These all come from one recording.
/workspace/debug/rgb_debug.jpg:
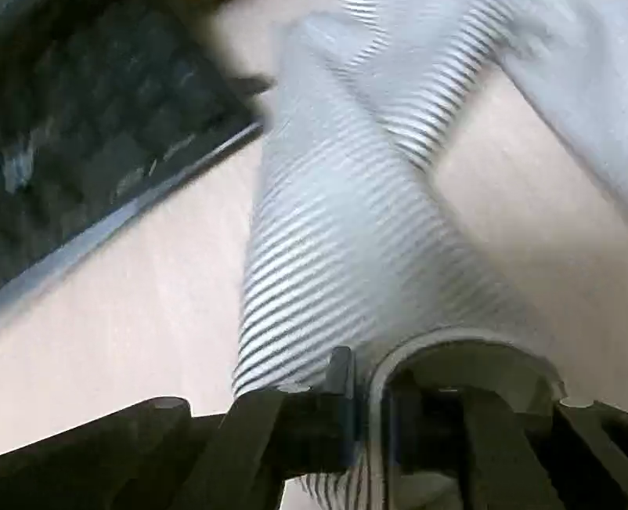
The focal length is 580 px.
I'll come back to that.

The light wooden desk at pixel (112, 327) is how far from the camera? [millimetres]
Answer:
218 mm
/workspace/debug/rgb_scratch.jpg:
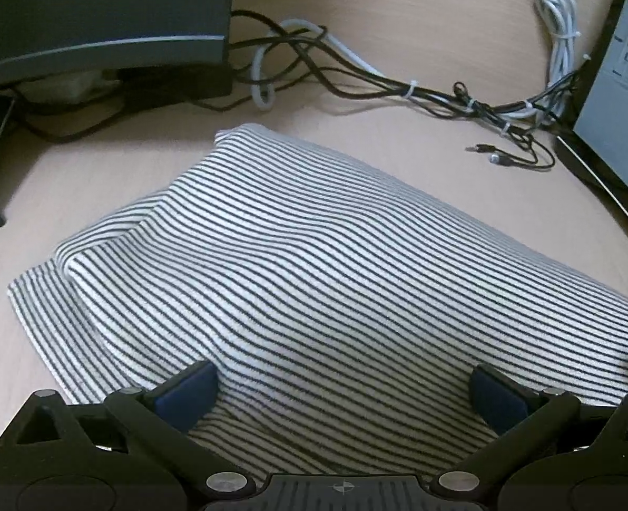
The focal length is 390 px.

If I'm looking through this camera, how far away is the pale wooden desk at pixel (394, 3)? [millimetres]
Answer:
343 mm
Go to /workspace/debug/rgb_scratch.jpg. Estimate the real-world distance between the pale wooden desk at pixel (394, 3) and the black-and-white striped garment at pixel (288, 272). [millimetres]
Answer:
337 mm
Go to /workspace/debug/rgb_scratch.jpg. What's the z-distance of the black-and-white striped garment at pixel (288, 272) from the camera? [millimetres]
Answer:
159 mm
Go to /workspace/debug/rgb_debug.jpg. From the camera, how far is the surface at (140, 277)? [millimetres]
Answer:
228 mm
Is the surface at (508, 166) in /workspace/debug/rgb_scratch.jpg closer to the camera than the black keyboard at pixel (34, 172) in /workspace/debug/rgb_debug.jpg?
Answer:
no
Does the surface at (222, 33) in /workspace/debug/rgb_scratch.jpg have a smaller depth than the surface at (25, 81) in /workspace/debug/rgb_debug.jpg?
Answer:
yes
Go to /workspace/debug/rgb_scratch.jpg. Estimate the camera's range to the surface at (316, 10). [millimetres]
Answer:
343 mm
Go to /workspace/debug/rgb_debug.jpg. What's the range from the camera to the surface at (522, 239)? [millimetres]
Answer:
185 mm
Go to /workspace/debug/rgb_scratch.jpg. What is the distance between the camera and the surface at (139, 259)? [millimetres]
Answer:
154 mm
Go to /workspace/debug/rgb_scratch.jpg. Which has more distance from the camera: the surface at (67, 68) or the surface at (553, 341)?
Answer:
the surface at (67, 68)
